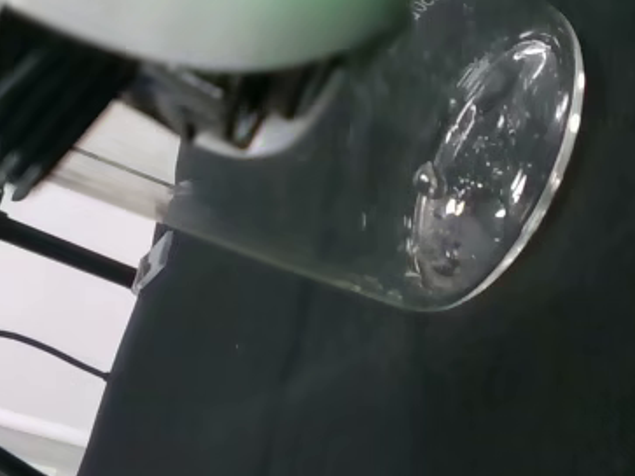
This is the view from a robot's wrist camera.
Question: how far the point at [546, 9] from the point at [25, 431]
I need it in mm. No need to be exact.
Answer: 2198 mm

Question: Relative to the point at [546, 9], how far back does the point at [32, 275] sit, in mm? No need to be exact.
Answer: 1788 mm

Question: which is nearer, the point at [25, 431] or the point at [219, 445]
Answer: the point at [219, 445]

Question: Pick the farther one: the point at [195, 382] or the point at [305, 245].
Answer: the point at [195, 382]

Question: The point at [126, 139]: less than 390 mm from camera?
Answer: yes

Question: How far do you reckon the point at [219, 445] is from the point at [195, 382], in mm? No need to be exact.
Answer: 51 mm

